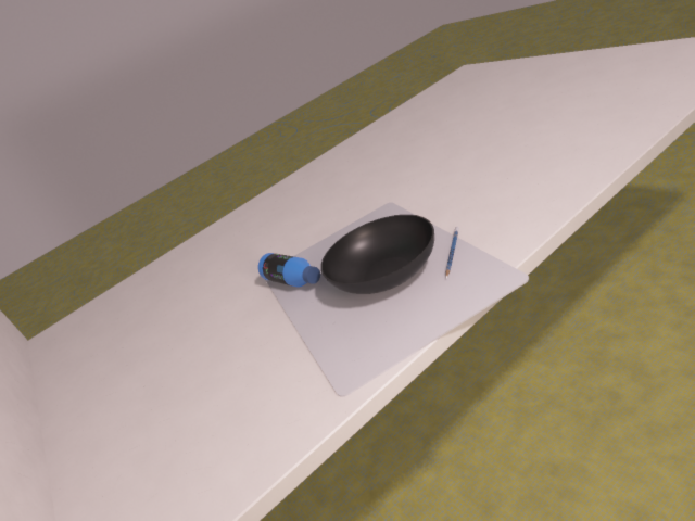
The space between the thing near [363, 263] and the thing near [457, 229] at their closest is 29 millimeters.
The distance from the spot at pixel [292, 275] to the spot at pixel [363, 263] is 124 millimeters.
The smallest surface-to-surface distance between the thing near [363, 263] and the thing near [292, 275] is 26 millimeters.
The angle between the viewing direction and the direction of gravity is 62°.
